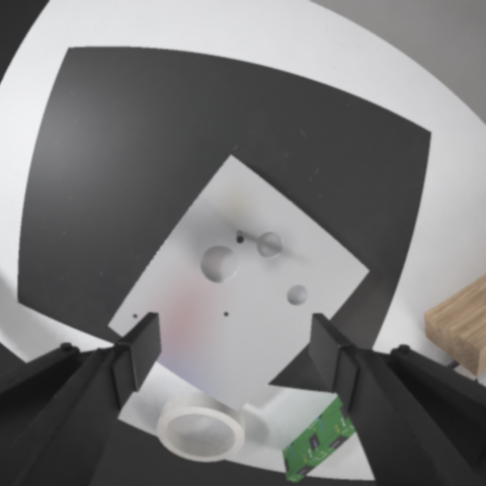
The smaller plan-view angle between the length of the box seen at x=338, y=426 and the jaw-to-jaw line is 60 deg.
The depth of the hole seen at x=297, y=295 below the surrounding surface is 1 cm.
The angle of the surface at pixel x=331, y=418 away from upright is 0 deg.
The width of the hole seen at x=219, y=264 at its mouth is 3 cm.
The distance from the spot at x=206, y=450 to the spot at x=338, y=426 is 15 cm.
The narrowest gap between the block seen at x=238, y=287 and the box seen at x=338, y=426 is 9 cm.
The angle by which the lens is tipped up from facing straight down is 8 deg.
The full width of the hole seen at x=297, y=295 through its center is 2 cm.
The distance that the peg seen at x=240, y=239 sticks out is 4 cm.
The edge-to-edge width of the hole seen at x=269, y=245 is 2 cm.
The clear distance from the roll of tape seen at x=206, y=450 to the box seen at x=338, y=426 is 6 cm.
